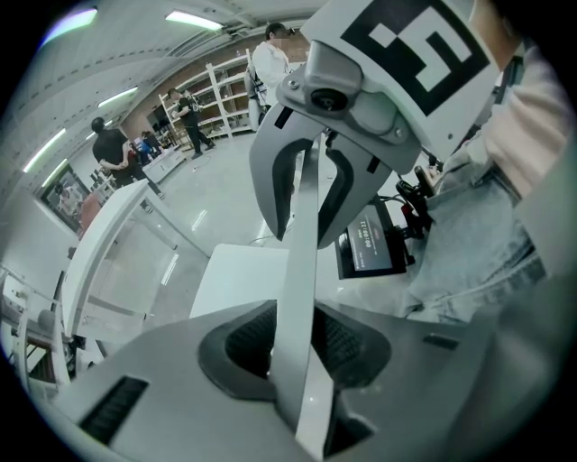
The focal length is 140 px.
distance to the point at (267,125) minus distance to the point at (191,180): -1.85m
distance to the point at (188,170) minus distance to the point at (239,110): -0.62m
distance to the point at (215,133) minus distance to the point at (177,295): 2.21m
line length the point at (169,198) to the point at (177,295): 1.70m
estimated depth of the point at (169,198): 1.73m
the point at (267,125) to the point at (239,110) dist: 4.44m
